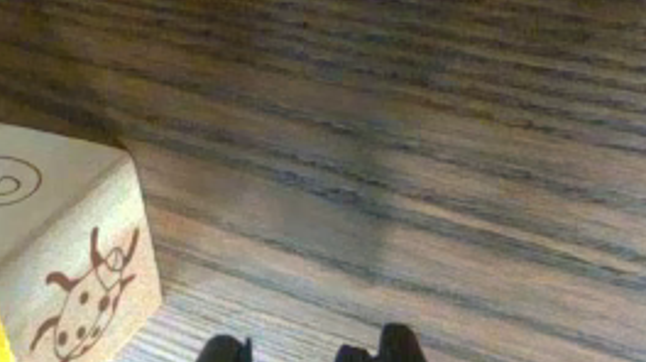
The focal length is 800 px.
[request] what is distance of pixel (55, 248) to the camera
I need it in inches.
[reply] 4.3 in
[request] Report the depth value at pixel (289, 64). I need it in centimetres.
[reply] 9.8 cm
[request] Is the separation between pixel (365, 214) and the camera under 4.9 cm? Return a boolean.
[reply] false
